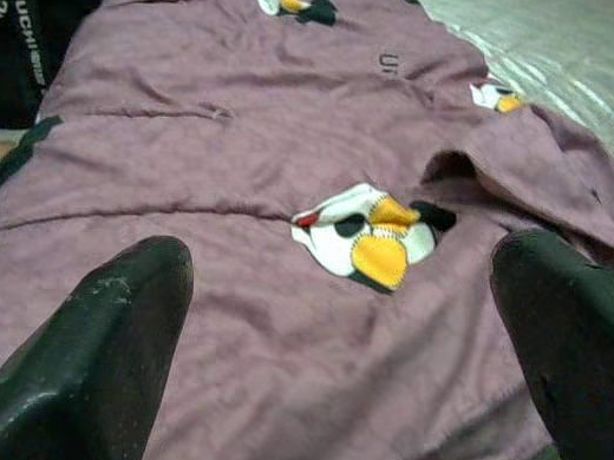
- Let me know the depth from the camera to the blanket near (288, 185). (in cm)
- 34.1 centimeters
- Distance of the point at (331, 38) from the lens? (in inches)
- 24.0 inches
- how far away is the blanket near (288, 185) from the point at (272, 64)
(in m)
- 0.252 meters
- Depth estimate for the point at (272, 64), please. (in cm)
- 53.8 centimeters
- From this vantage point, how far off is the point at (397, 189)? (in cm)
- 36.0 centimeters
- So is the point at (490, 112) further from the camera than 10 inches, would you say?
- yes
